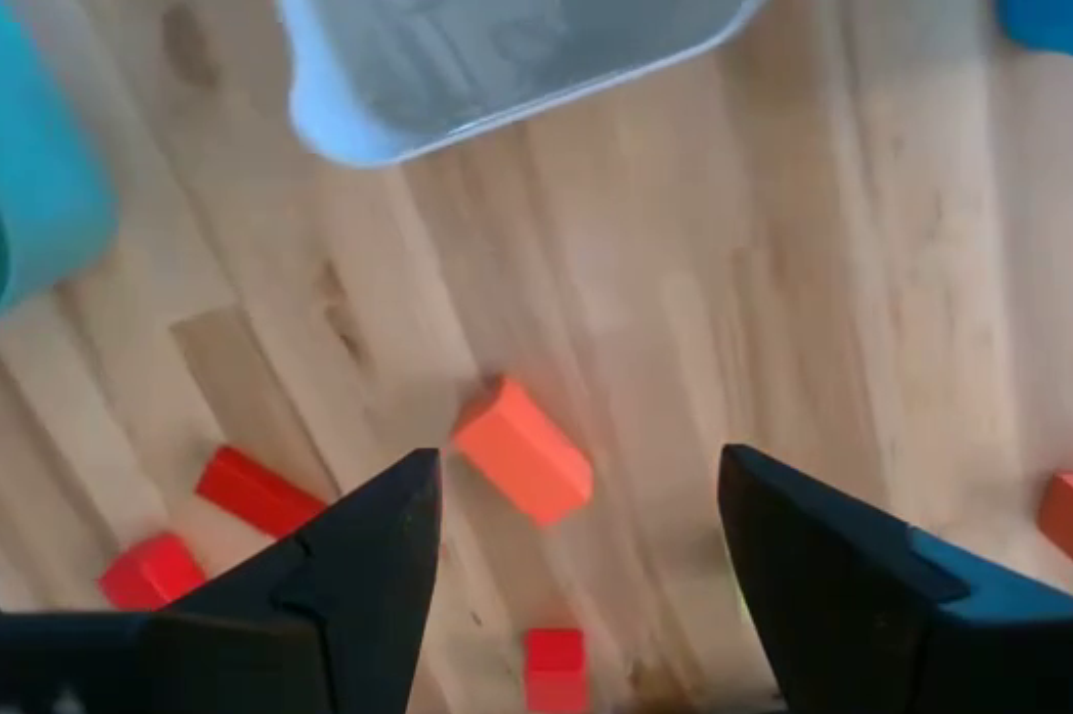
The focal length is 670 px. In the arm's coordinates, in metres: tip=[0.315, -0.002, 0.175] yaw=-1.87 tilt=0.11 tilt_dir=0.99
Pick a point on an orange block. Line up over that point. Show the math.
Orange block: pixel (523, 451)
Going straight down, the gripper lands at: (595, 266)
Offset right in the image ≈ -0.027 m
Offset up in the image ≈ -0.074 m
Image right, in the arm's axes = (cos(yaw), sin(yaw)) = (cos(-1.87), sin(-1.87)) = (-0.295, -0.956)
Image up, in the arm's axes = (-sin(yaw), cos(yaw)) = (0.956, -0.295)
Move = offset right * image right + offset up * image up = -0.027 * (-0.295, -0.956) + (-0.074) * (0.956, -0.295) = (-0.063, 0.048) m
New position = tip + move = (0.315, -0.002) + (-0.063, 0.048) = (0.252, 0.046) m
Length of the move = sqrt((-0.063)^2 + 0.048^2) = 0.079 m
Lined up to begin with (within 0.02 m)? 0.079 >= 0.02, so no
